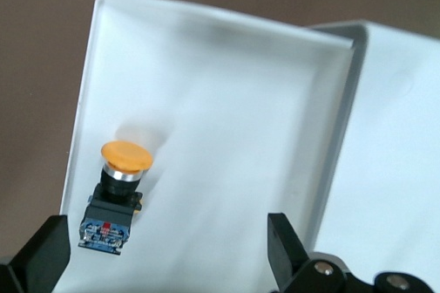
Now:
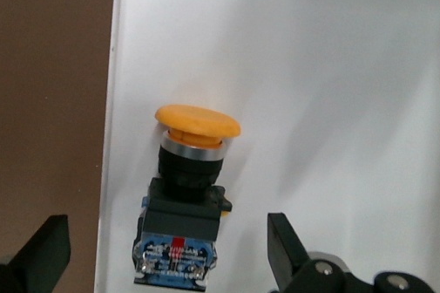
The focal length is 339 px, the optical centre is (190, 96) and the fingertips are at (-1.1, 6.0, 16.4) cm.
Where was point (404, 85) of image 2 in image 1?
[266, 141]
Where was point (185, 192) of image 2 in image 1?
[113, 197]
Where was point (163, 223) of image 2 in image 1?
[99, 213]
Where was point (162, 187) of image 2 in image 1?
[101, 191]
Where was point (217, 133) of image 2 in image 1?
[134, 167]
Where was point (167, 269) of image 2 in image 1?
[98, 239]
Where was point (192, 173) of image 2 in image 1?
[118, 187]
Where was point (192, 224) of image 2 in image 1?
[116, 216]
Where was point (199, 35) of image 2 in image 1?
[138, 98]
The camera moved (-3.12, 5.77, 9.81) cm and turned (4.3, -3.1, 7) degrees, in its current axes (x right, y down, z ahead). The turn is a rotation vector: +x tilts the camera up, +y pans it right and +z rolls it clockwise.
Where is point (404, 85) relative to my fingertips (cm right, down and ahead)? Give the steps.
Same point in image 1: (266, 141)
Lens distortion: small
With the camera's turn undone = (266, 141) rotated by (-4.3, 3.1, -7) degrees = (293, 157)
Parallax in x = 293 - 404 = -111 px
Pixels from centre = 293 - 190 = 103 px
Depth = (focal length * move right - pixels from centre * move ahead) / parallax = (339 * (-3.12) - 103 * 9.81) / (-111) = (-1057.68 - 1010.43) / (-111) = -2068.11 / (-111) = 18.6 cm
Right of the camera ≈ 11.9 cm
Down from the camera ≈ -0.6 cm
Offset = (right, down, depth) - fingertips = (11.9, -0.6, 18.6) - (-1.1, 6.0, 16.4) = (13.0, -6.6, 2.2) cm
Between the fingers? no
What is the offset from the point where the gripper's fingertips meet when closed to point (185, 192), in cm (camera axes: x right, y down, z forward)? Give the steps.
Same point in image 1: (113, 197)
Lens distortion: small
With the camera's turn undone = (113, 197) rotated by (-4.3, 3.1, -7) degrees = (145, 232)
Parallax in x = 145 - 185 = -40 px
Pixels from centre = 145 - 190 = -45 px
Depth = (focal length * move right - pixels from centre * move ahead) / parallax = (339 * (-3.12) - (-45) * 9.81) / (-40) = (-1057.68 - (-441.45)) / (-40) = -616.23 / (-40) = 15.4 cm
Right of the camera = (x - centre x) * depth / focal length = (185 - 190) * 15.4 / 339 = -0.2 cm
Down from the camera = (y - centre y) * depth / focal length = (192 - 96) * 15.4 / 339 = 4.4 cm
Offset = (right, down, depth) - fingertips = (-0.2, 4.4, 15.4) - (-1.1, 6.0, 16.4) = (0.9, -1.6, -1.0) cm
Between the fingers? maybe
